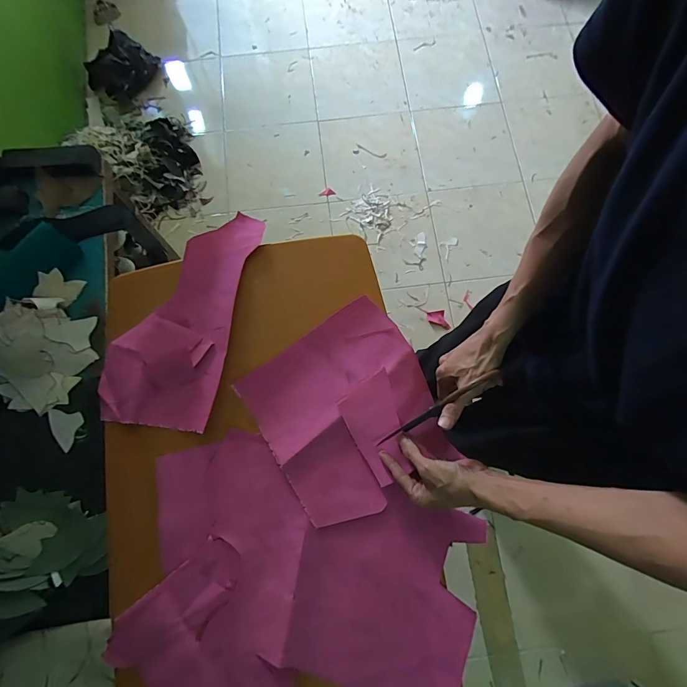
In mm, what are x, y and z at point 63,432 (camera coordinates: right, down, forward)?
(-515, 163, 691)

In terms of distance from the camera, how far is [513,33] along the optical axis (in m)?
1.769

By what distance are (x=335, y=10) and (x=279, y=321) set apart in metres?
1.898

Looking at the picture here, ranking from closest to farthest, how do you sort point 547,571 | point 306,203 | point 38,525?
point 38,525 → point 547,571 → point 306,203

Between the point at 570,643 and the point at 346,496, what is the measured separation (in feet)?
3.854

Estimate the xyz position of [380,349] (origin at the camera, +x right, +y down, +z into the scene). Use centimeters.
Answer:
(6.1, 1.0, 61.8)

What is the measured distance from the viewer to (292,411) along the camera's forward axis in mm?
590

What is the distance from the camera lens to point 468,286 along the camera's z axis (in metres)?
1.450

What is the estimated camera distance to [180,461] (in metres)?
0.591

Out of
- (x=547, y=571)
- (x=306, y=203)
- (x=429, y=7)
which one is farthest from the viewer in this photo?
(x=429, y=7)

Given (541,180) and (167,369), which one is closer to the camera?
(167,369)

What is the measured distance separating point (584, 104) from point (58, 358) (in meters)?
2.171

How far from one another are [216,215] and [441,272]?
3.082 feet

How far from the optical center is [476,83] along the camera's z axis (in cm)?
171.4

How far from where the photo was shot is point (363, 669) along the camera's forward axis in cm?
50.0

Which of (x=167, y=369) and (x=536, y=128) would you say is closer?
(x=167, y=369)

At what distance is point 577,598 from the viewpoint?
4.010 feet

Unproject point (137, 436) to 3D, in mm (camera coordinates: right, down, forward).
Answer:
(-345, 156, 628)

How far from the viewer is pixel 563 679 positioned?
112.8cm

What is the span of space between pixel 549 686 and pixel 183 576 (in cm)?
123.6

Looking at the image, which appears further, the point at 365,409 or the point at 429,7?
the point at 429,7

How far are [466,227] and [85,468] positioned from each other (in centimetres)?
146.4

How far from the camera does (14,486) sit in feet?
2.184
